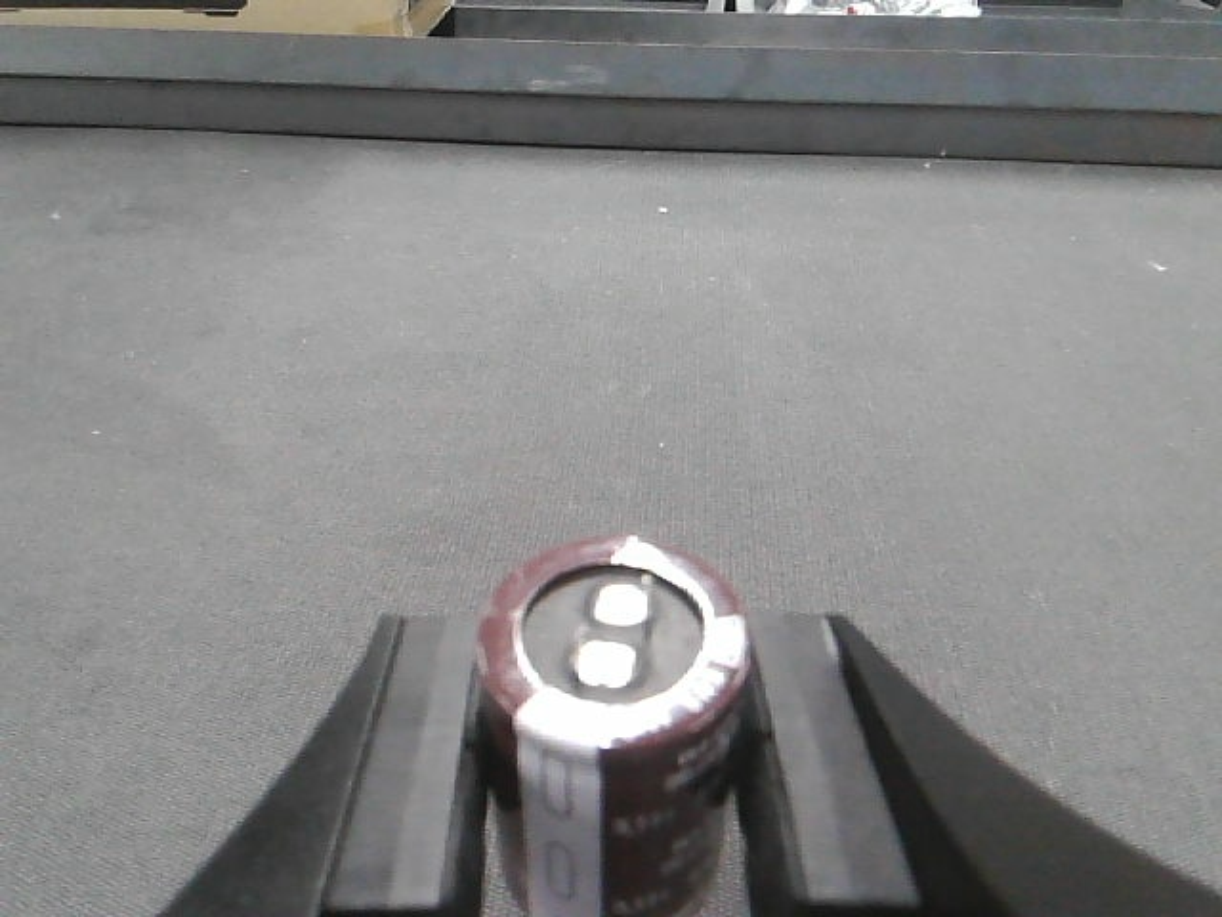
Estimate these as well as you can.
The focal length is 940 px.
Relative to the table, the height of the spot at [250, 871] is 19.4cm.
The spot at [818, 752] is 18.7cm above the table.
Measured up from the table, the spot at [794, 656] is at 18.5cm.
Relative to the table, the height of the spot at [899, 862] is 19.0cm.
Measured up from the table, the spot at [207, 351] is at 0.0cm.
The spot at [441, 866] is 19.1cm above the table.
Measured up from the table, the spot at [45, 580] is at 0.0cm.
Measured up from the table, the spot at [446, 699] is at 18.6cm.
